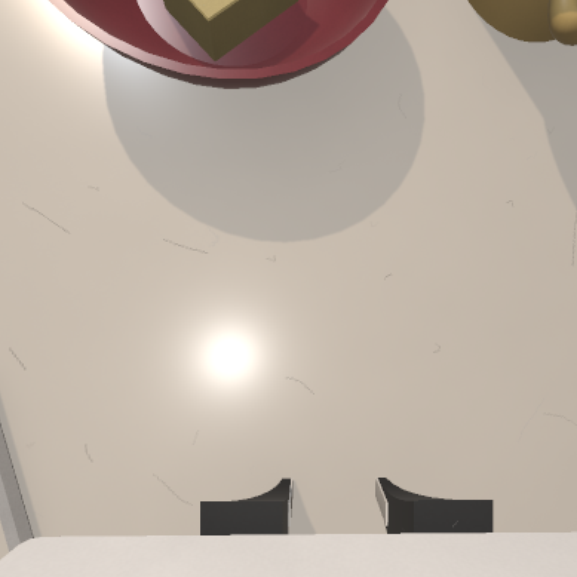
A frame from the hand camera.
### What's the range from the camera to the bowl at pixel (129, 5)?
around 14.1 cm

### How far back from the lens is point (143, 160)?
around 13.8 cm

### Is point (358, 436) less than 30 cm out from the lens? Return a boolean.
true

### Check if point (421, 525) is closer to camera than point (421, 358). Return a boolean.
true

